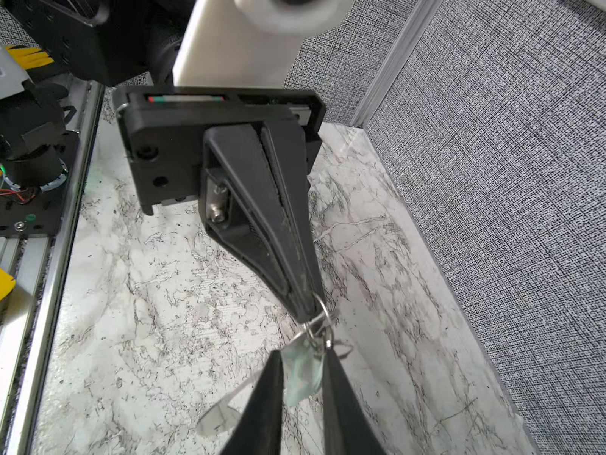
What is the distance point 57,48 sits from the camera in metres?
0.17

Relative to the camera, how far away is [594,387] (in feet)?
1.41

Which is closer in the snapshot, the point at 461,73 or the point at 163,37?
the point at 163,37

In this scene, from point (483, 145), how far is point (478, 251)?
0.22m

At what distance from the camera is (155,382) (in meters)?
0.33

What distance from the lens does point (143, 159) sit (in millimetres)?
104

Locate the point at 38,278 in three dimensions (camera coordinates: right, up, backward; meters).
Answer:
(-0.346, -0.063, -0.337)

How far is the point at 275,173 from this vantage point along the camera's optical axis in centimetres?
11.0

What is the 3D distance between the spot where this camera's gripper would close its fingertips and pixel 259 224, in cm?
5.3

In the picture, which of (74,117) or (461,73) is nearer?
(74,117)

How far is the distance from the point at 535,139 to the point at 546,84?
0.09 m

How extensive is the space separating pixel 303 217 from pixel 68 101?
2.092ft

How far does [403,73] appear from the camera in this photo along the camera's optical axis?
735 mm

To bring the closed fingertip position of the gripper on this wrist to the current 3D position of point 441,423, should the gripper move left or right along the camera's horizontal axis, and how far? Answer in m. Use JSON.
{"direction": "right", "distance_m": 0.230}

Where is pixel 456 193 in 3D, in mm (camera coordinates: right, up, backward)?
(376, 80, -620)

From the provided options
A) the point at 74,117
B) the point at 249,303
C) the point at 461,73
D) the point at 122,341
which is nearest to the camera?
the point at 122,341

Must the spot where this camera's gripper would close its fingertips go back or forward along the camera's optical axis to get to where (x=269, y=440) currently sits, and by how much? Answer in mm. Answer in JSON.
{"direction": "back", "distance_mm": 32}

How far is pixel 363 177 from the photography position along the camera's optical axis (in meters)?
0.71

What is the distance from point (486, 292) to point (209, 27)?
679 millimetres

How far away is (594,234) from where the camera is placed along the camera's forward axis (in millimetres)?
419

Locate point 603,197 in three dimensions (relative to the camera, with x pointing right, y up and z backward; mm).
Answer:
(485, 45, -406)

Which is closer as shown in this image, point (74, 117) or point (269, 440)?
point (269, 440)

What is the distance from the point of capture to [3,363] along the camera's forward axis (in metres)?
0.29

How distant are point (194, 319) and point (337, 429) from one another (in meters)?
0.36

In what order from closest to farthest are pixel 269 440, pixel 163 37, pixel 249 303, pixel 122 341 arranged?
pixel 269 440 → pixel 163 37 → pixel 122 341 → pixel 249 303

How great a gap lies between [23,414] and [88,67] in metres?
0.34

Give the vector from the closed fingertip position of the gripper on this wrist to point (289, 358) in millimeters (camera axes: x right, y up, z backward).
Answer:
(-5, -7, -18)
